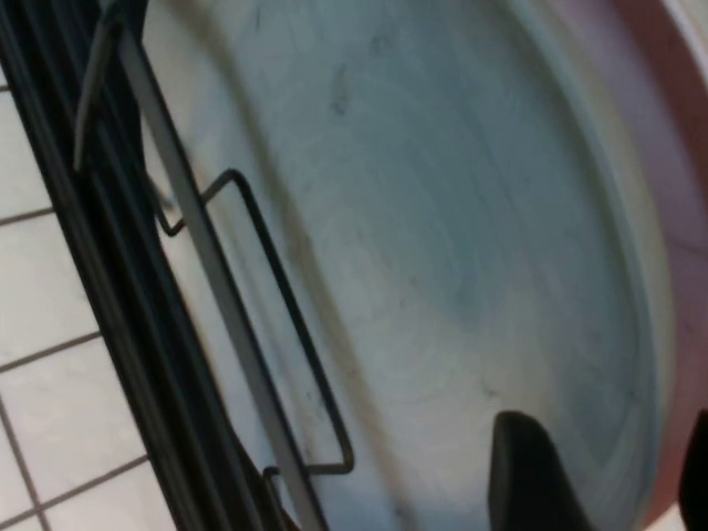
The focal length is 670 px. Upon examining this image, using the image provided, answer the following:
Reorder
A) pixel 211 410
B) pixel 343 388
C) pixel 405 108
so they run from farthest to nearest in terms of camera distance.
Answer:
1. pixel 211 410
2. pixel 343 388
3. pixel 405 108

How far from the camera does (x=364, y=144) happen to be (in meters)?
0.166

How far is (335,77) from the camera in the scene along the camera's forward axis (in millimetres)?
167

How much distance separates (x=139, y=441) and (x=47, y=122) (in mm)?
131

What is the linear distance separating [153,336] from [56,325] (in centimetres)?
3.9

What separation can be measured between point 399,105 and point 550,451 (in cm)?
8.7

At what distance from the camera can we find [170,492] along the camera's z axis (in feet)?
0.856

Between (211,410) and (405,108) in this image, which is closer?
(405,108)

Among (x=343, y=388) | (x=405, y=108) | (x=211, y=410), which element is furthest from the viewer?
(x=211, y=410)

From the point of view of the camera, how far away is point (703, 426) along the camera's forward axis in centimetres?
11.2

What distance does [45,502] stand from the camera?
0.248 m

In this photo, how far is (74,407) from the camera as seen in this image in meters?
0.259

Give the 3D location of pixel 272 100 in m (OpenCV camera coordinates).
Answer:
(-0.020, -0.049, 0.189)

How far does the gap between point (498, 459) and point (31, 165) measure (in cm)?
23.8

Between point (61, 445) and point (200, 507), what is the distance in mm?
57

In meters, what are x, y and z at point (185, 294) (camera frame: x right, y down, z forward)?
(-0.062, 0.008, 0.261)

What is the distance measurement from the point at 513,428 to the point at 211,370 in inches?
7.02

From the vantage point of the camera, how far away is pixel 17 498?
244 mm

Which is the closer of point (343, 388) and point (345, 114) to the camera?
point (345, 114)

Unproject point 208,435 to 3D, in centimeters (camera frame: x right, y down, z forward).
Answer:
(-5.2, 6.2, 25.7)

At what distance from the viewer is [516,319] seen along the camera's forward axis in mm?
145

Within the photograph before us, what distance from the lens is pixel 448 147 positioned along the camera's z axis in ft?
0.476
